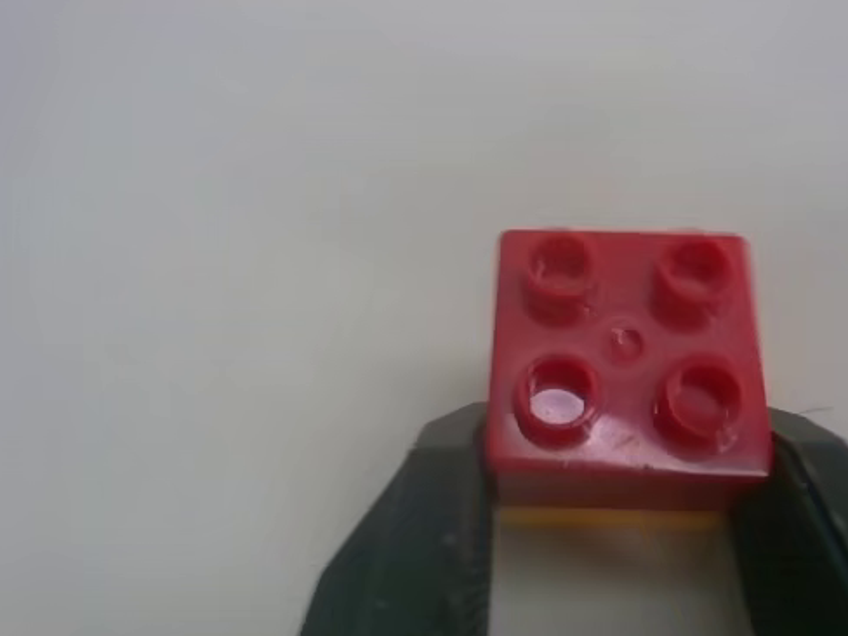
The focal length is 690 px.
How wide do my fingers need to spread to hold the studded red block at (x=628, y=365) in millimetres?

32 mm

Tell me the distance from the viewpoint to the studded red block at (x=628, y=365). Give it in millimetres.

82 mm

